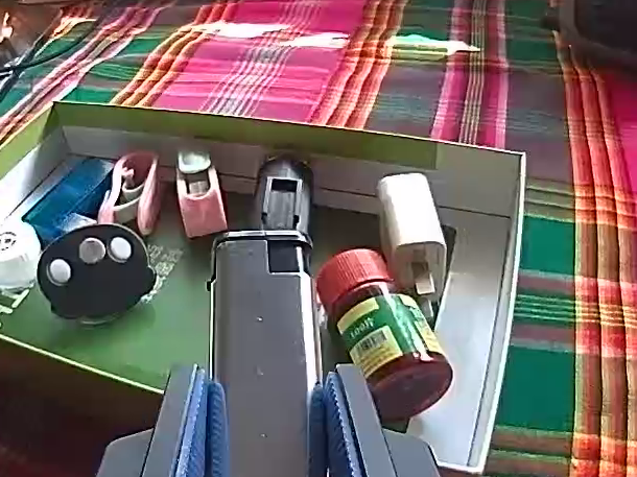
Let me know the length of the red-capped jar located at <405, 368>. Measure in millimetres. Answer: 61 mm
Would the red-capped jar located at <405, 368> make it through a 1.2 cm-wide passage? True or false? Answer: false
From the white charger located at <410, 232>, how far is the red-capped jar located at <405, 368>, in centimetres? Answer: 5.7 cm
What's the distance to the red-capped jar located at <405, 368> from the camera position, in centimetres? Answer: 18.5 cm
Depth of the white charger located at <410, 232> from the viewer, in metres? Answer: 0.223 m
